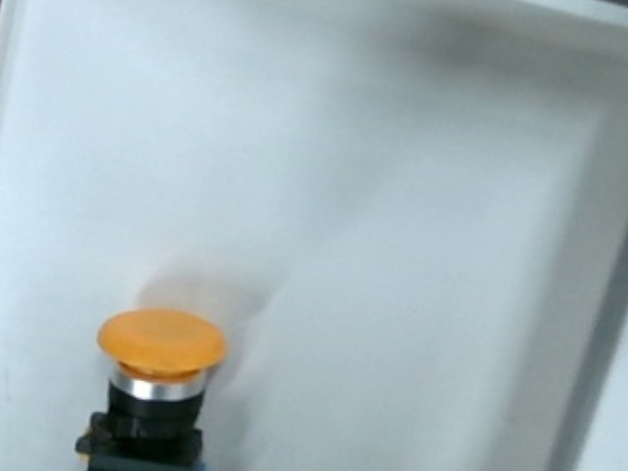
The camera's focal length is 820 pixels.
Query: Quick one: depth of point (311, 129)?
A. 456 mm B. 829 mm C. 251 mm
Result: C. 251 mm
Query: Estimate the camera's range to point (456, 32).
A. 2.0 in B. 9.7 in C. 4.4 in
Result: B. 9.7 in
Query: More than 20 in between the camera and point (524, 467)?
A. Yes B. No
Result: B. No
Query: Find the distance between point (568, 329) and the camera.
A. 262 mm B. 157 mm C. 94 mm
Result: A. 262 mm
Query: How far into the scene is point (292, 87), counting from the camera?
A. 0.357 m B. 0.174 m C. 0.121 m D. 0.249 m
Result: D. 0.249 m
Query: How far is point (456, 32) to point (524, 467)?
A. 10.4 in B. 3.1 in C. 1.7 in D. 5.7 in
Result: D. 5.7 in
